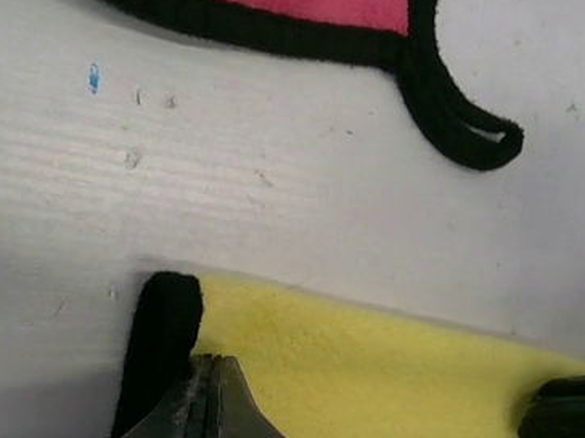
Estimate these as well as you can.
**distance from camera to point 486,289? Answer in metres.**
0.199 metres

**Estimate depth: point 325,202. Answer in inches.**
6.7 inches

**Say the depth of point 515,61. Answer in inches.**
8.0 inches

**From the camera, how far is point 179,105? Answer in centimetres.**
14.9 centimetres

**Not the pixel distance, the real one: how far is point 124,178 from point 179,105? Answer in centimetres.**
2.2 centimetres

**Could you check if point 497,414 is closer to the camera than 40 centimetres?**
yep

